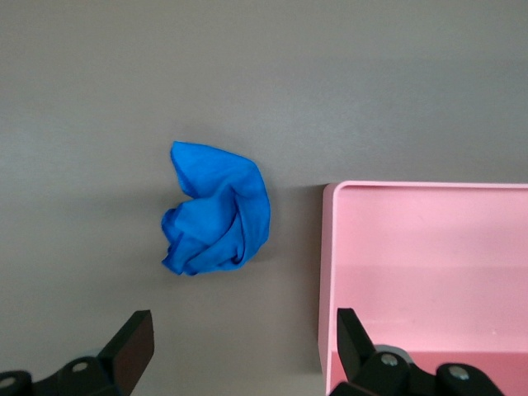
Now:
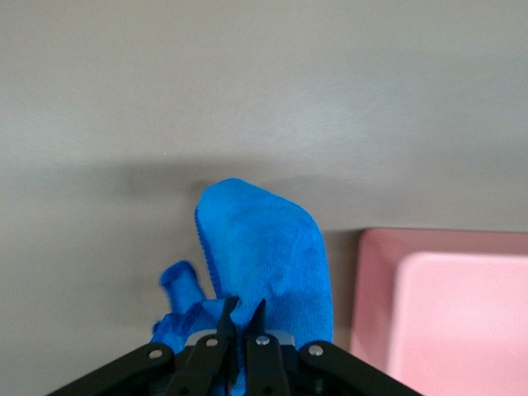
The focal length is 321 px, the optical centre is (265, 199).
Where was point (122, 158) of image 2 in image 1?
[155, 138]
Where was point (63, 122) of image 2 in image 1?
[116, 115]
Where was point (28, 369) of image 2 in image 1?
[89, 293]
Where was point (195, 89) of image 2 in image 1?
[204, 89]
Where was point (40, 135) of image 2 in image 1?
[99, 124]
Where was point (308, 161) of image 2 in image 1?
[284, 136]
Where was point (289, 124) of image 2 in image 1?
[270, 111]
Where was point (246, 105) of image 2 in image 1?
[239, 99]
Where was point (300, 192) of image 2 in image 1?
[279, 159]
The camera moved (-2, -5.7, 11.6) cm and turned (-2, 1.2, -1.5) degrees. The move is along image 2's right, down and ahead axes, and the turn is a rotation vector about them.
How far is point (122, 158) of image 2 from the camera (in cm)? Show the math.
In image 1: (155, 138)
Lens distortion: small
With the camera's turn undone = (155, 138) rotated by (2, -1.2, 1.5) degrees = (148, 123)
Shift in y = 123 − 158 = -35 px
Pixels from centre = 123 − 199 = -76 px
Depth = (focal length × move down − pixels from centre × move ahead) / shift = (321 × (-5.7) − (-76) × 11.6) / (-35) = (-1829.7 − (-881.6)) / (-35) = -948.1 / (-35) = 27.1 cm
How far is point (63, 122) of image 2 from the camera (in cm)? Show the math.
In image 1: (116, 115)
Lens distortion: small
With the camera's turn undone = (116, 115) rotated by (2, -1.2, 1.5) degrees = (109, 98)
Shift in x = 109 − 63 = 46 px
Pixels from centre = 109 − 265 = -156 px
Depth = (focal length × move right − pixels from centre × move ahead) / shift = (321 × (-2) − (-156) × 11.6) / 46 = (-642 − (-1809.6)) / 46 = 1167.6 / 46 = 25.4 cm
